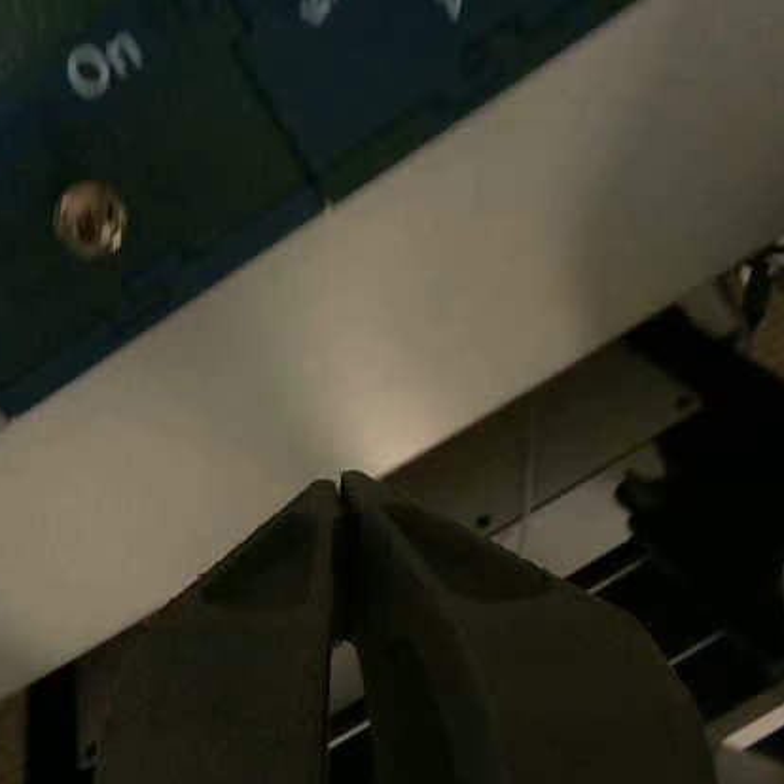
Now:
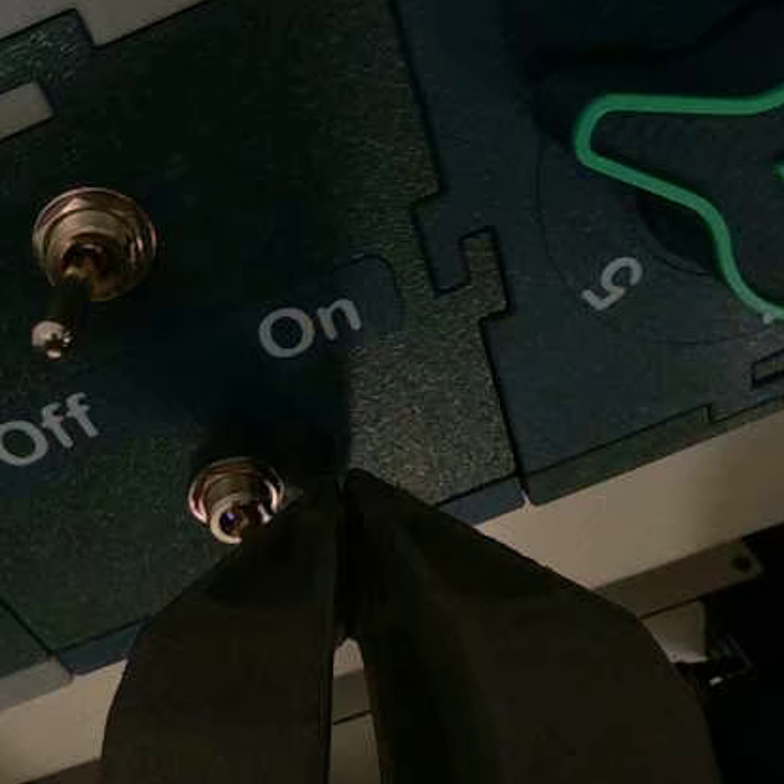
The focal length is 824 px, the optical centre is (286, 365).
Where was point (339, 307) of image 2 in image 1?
[122, 43]
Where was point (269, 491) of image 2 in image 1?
[115, 209]
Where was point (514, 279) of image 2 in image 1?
[243, 3]
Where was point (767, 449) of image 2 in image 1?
[616, 231]
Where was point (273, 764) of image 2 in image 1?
on the gripper
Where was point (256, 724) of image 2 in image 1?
on the gripper
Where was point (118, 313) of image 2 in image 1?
out of view
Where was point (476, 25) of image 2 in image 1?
out of view
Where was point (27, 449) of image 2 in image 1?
out of view
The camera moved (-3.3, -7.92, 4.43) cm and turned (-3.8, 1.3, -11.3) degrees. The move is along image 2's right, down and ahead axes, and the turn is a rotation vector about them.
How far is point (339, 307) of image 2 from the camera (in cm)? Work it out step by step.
Same point in image 1: (122, 43)
Lens distortion: small
Without the rotation = (122, 43) rotated by (3.8, -1.3, 11.3) degrees = (172, -52)
Shift in y = -52 − 307 = -359 px
Pixels from centre = -52 − 365 = -417 px
Depth = (focal length × move down − pixels from centre × move ahead) ÷ shift = (824 × (-7.92) − (-417) × 4.43) ÷ (-359) = (-6526.08 − (-1847.31)) ÷ (-359) = -4678.77 ÷ (-359) = 13.0 cm
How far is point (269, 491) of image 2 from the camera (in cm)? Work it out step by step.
Same point in image 1: (115, 209)
Lens distortion: small
Without the rotation = (115, 209) rotated by (3.8, -1.3, 11.3) degrees = (133, 118)
Shift in y = 118 − 491 = -373 px
Pixels from centre = 118 − 365 = -247 px
Depth = (focal length × move down − pixels from centre × move ahead) ÷ shift = (824 × (-7.92) − (-247) × 4.43) ÷ (-373) = (-6526.08 − (-1094.21)) ÷ (-373) = -5431.87 ÷ (-373) = 14.6 cm
